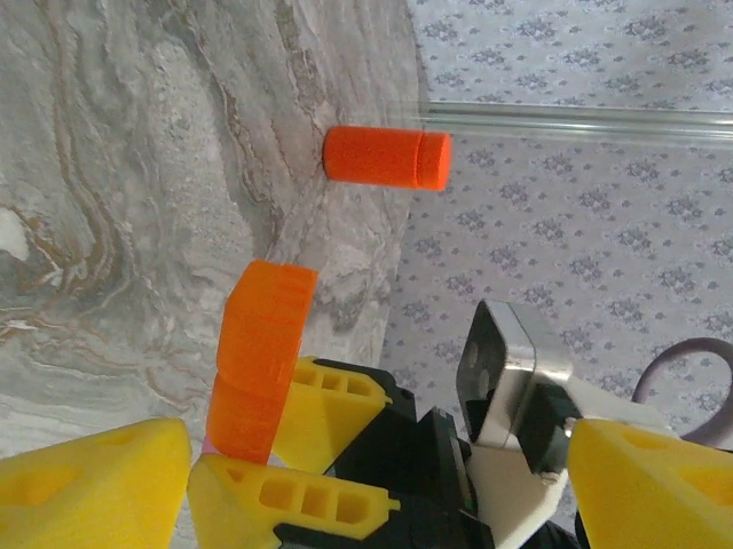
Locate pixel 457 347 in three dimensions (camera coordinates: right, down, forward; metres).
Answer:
(0.141, 0.119, 0.745)

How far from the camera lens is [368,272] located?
1.942 ft

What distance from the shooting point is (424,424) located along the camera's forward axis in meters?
0.20

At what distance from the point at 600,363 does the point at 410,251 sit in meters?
0.35

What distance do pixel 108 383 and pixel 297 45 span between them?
270mm

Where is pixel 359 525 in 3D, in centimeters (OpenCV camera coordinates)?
(-0.4, 7.4, 13.3)

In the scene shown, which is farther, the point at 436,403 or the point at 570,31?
the point at 436,403

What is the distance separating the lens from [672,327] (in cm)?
67.2

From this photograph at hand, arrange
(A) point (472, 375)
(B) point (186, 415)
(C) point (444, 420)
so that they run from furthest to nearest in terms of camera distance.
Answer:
(B) point (186, 415), (C) point (444, 420), (A) point (472, 375)

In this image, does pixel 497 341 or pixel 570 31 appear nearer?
pixel 497 341

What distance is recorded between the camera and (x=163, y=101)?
0.23 meters

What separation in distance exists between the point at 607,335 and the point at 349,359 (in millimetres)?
411

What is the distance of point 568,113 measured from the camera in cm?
74.9

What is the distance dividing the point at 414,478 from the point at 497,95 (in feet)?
2.36

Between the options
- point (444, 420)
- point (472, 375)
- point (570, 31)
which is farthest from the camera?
point (570, 31)

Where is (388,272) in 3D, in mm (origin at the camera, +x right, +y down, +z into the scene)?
(25, -4, 683)

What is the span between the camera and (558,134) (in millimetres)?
764

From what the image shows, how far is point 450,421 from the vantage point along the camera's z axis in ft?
0.68

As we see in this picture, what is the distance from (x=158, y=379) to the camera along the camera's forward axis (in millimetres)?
258

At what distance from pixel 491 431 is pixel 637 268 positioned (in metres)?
0.67

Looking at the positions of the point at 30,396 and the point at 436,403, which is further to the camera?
the point at 436,403

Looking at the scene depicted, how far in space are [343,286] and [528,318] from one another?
0.36 meters

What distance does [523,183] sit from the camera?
0.77m
